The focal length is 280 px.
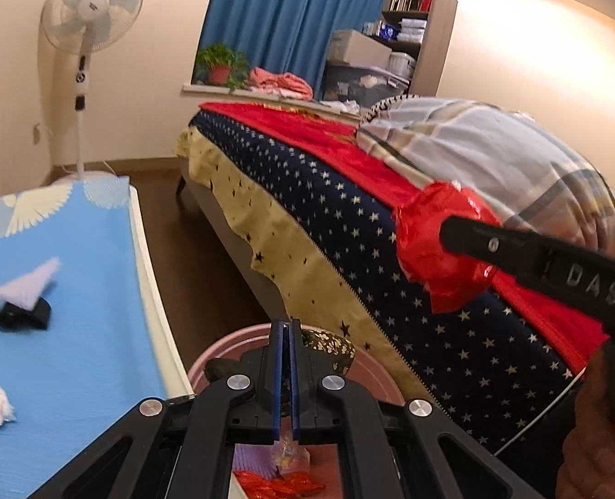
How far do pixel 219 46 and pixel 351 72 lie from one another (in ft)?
3.83

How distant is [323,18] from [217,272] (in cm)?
238.9

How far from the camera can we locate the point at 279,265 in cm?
49.3

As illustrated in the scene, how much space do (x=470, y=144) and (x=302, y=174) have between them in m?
0.28

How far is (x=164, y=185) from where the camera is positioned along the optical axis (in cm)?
130.0

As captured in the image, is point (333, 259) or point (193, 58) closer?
point (333, 259)

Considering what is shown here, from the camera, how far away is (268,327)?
13.12 inches

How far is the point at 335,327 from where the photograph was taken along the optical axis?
1.294ft

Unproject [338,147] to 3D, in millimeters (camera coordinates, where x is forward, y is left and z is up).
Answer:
(532, -63, 203)

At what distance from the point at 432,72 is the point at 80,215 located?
112.72 inches

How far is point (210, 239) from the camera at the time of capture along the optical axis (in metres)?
1.04

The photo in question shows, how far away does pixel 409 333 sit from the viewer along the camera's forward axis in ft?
0.99

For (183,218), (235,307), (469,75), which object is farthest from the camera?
(469,75)

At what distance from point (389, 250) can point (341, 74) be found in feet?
7.82

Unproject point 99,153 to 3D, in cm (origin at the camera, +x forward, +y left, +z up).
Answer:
(112.8, 108.8, 52.3)

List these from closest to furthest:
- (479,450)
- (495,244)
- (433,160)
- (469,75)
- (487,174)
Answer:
(479,450) < (495,244) < (487,174) < (433,160) < (469,75)

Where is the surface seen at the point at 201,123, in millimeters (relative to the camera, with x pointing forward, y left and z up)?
(858, 360, 443)

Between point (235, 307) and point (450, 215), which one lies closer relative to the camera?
point (450, 215)

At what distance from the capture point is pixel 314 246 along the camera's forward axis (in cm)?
42.1

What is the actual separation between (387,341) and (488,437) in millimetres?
181

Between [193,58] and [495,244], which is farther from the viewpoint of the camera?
[193,58]

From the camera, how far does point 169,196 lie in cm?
122.4

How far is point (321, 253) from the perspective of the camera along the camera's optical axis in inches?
16.11
